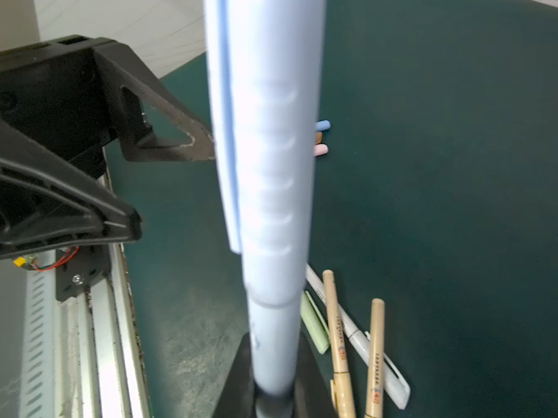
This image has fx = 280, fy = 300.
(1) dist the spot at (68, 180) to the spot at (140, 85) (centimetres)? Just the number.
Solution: 6.6
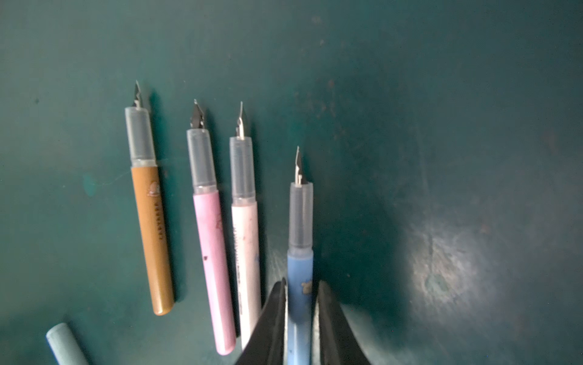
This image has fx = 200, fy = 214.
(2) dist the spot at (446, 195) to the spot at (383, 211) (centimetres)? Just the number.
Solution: 2.5
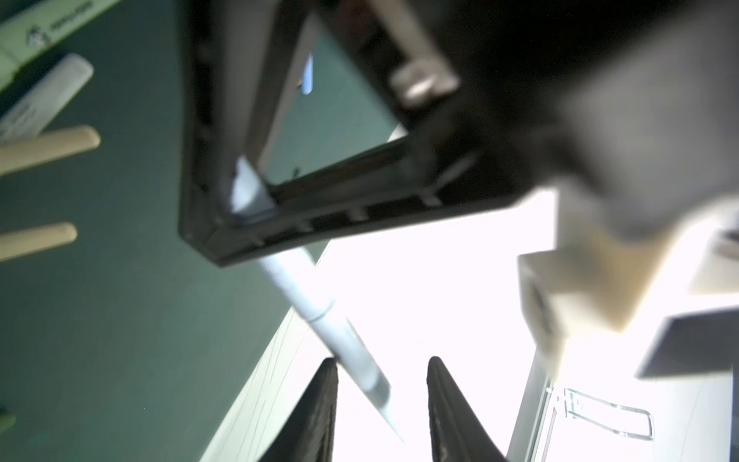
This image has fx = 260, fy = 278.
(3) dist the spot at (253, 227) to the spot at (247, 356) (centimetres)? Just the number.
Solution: 54.1
